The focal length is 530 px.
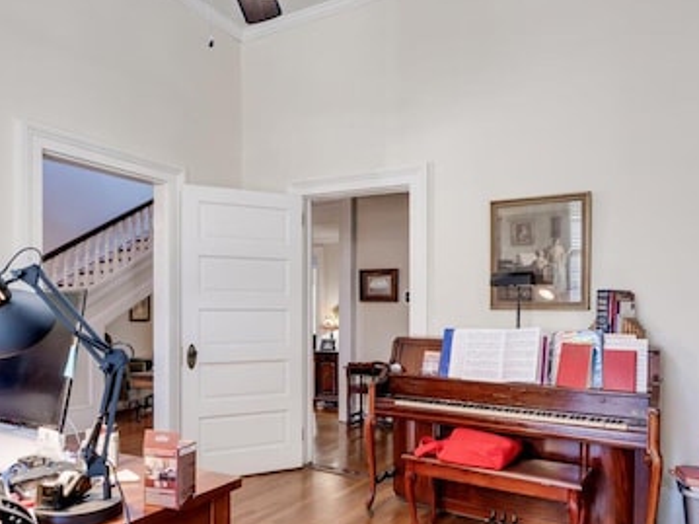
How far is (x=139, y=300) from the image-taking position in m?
6.25

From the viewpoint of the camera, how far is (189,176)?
3953 mm

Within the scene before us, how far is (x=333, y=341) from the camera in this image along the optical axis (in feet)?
24.1

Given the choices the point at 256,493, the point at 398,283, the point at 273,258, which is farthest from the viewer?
the point at 398,283

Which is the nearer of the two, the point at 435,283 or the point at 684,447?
the point at 684,447

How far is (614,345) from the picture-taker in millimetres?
2708

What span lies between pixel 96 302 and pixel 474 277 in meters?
4.34

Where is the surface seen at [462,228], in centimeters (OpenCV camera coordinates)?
(74, -20, 351)

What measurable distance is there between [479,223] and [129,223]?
4.71m

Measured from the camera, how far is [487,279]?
3.39 m

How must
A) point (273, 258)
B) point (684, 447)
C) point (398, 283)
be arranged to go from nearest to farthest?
1. point (684, 447)
2. point (273, 258)
3. point (398, 283)

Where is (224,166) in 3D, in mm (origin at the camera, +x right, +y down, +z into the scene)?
(-997, -743, 4274)

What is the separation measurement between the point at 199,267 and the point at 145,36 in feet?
5.16

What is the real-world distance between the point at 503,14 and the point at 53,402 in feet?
11.1

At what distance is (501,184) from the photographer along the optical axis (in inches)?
134

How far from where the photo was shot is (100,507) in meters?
1.04

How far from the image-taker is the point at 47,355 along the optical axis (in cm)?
137

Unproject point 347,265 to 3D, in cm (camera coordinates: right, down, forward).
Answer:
(-3, 7, 617)

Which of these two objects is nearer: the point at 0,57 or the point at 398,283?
the point at 0,57

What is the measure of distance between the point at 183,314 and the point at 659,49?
10.7 feet

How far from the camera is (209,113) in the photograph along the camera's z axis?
4.15 meters

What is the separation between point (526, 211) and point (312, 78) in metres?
1.96

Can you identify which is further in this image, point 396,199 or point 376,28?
point 396,199
